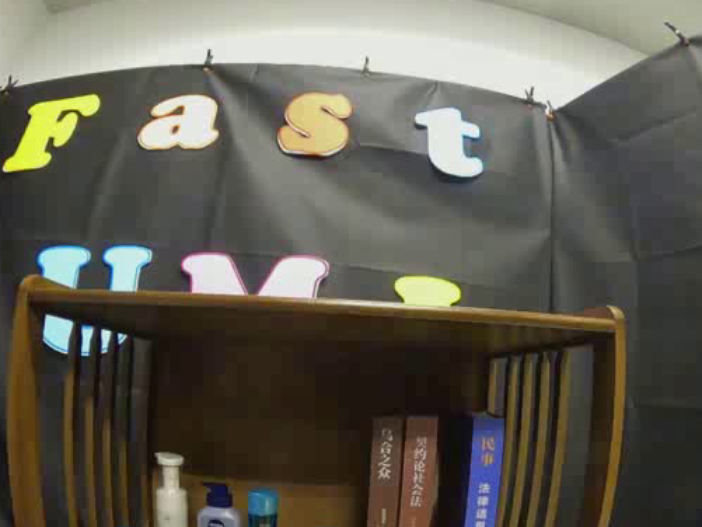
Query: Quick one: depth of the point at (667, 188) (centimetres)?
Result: 88.5
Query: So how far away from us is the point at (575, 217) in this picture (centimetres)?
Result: 113.3
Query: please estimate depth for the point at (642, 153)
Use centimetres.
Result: 97.9
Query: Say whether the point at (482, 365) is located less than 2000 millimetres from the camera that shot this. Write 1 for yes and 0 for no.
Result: 1
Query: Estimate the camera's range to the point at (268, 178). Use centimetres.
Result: 113.4
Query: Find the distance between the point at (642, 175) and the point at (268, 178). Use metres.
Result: 0.936
